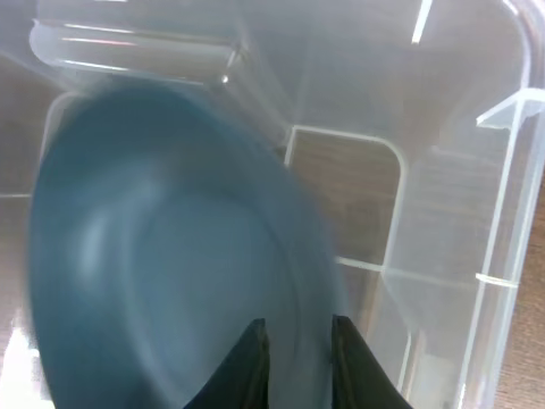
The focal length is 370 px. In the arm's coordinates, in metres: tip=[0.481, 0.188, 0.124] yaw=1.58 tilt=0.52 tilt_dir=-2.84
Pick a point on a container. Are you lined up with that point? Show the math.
Container: at (396, 91)
Going straight down, the gripper lands at: (327, 275)
Offset right in the image ≈ 0.042 m
Offset up in the image ≈ 0.110 m
Image right, in the arm's axes = (cos(yaw), sin(yaw)) = (cos(1.58), sin(1.58)) = (-0.009, 1.000)
Image up, in the arm's axes = (-sin(yaw), cos(yaw)) = (-1.000, -0.009)
Move = offset right × image right + offset up × image up = 0.042 × (-0.009, 1.000) + 0.110 × (-1.000, -0.009) = (-0.110, 0.041) m
Goal = tip + move = (0.481, 0.188) + (-0.110, 0.041) = (0.371, 0.229) m
Length of the move = √((-0.110)² + 0.041²) = 0.117 m
Lined up (within 0.02 m)? 0.117 ≥ 0.02, so no
